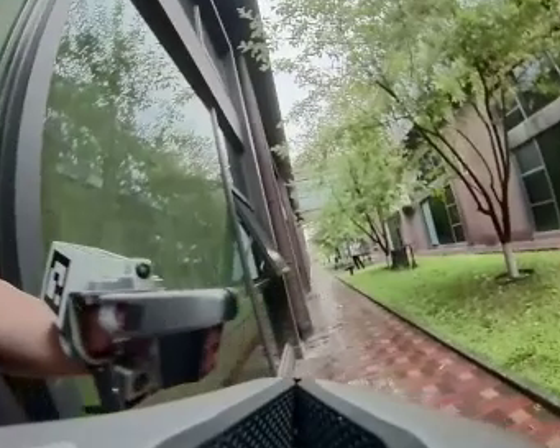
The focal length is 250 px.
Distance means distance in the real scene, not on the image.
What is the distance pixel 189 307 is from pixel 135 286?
0.10 m

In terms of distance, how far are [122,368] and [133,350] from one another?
2.4 centimetres

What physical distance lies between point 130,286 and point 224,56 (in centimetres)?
388.2

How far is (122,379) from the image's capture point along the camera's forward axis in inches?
6.73

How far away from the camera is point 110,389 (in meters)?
0.17

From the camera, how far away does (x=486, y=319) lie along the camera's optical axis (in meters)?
1.84

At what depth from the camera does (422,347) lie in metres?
1.93

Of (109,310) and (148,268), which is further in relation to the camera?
(148,268)

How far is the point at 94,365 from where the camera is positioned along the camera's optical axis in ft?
0.55

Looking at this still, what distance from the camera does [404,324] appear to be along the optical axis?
2.68m

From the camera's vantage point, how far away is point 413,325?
8.291 ft

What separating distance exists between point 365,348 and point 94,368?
2.75 m

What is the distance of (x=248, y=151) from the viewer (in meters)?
3.15

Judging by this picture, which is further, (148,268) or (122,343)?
(148,268)

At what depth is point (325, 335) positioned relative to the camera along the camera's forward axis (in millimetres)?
3250

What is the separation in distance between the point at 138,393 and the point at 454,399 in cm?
173.4

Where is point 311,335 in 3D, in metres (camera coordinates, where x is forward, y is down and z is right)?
(3.308, 1.604, 0.441)

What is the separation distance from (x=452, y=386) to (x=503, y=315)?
1.16 m

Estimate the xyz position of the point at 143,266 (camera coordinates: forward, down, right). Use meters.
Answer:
(0.237, 0.041, -0.141)

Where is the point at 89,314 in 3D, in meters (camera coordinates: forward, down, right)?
(0.166, 0.067, -0.156)

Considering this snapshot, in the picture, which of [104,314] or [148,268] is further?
[148,268]
